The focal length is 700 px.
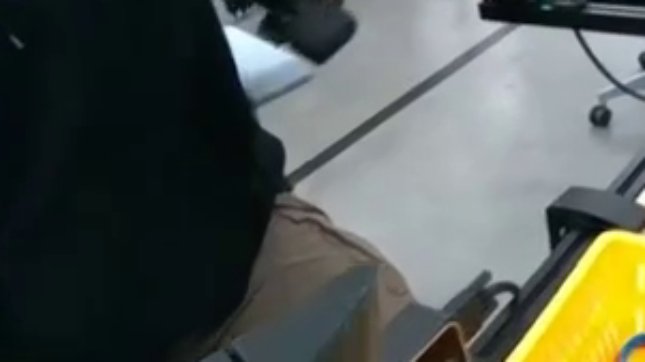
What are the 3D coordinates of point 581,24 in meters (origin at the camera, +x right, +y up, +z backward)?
(0.254, 0.154, -0.648)

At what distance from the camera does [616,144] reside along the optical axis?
1.905 m

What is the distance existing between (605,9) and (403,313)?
1.508 feet

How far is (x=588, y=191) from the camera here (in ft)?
1.367

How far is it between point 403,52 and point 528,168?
1.100 meters

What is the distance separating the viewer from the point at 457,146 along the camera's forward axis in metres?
2.140

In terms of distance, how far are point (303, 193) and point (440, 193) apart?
0.441 metres

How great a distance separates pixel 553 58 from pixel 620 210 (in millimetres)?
2226

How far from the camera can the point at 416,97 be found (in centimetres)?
249.3

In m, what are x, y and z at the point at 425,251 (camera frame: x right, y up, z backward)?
(0.264, -0.179, -1.751)

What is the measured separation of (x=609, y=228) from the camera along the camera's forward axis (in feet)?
1.273

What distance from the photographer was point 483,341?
0.347m

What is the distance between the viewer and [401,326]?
0.301 meters

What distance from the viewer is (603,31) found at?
2.075 feet

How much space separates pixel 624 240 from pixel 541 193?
158.4 cm

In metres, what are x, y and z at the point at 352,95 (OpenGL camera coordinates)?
(0.121, 0.323, -2.647)

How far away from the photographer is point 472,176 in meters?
1.979
